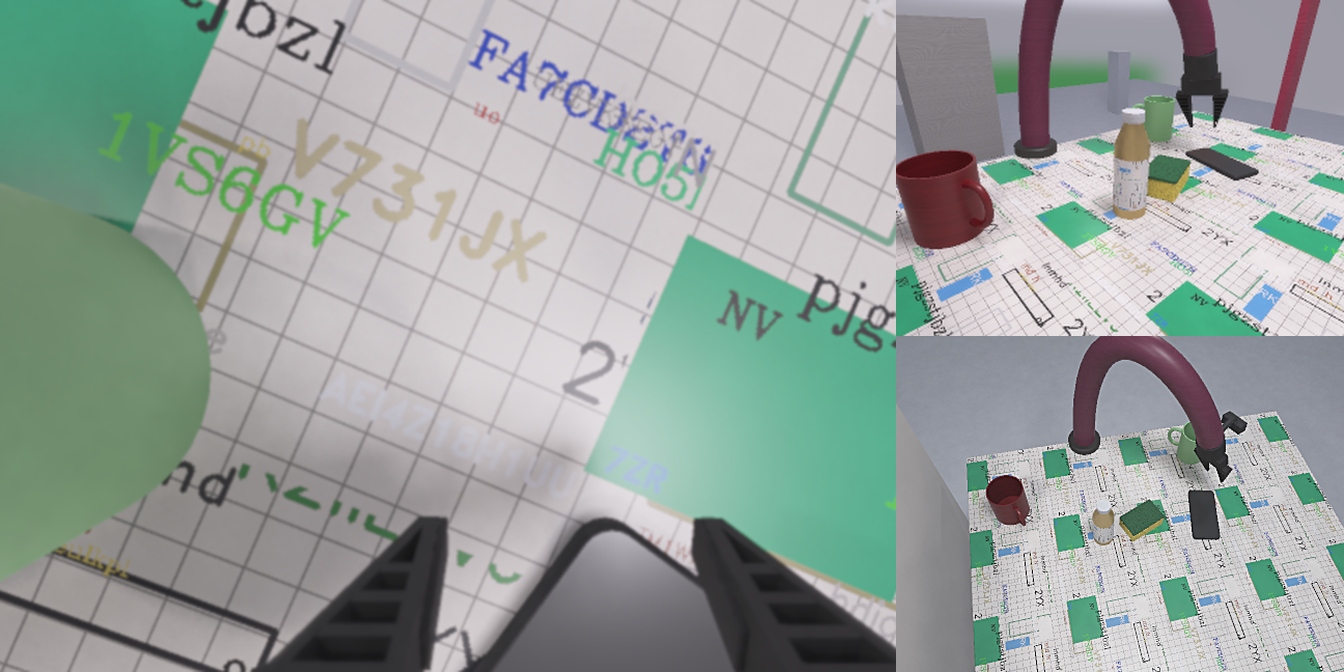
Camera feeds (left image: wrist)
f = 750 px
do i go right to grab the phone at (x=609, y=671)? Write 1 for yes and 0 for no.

1

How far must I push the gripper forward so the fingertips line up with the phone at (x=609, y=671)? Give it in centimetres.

About 2.9 centimetres, forward only.

